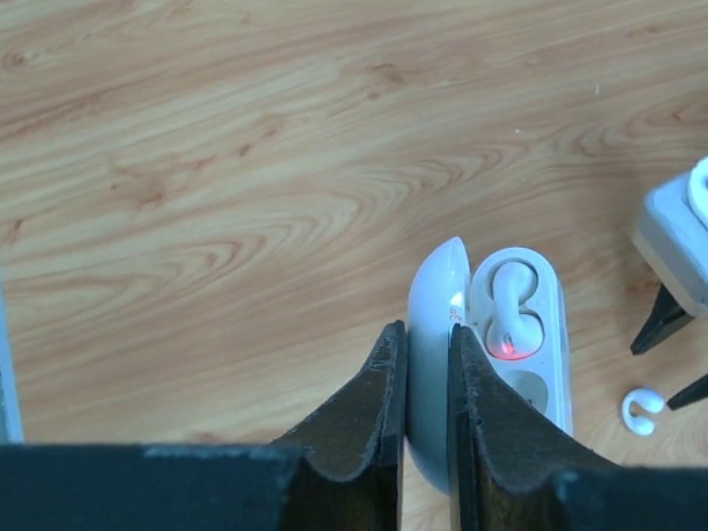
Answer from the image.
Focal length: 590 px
Operator: Which lies at the greater depth: the point at [557, 352] or the point at [542, 64]?
Robot: The point at [542, 64].
Operator: The point at [267, 171] closer than 20 cm to the lens? Return a boolean.
Robot: False
Operator: Range to the point at [460, 362]? No need to be exact.
Robot: 11 cm.
Operator: Depth estimate for the point at [492, 187], please. No need to be exact.
Robot: 39 cm.
Operator: Estimate the true distance between the point at [542, 64] and the point at [391, 130]. No need to be exact.
Robot: 12 cm.
Operator: Depth estimate for the point at [391, 130], please. No need to be exact.
Robot: 40 cm.
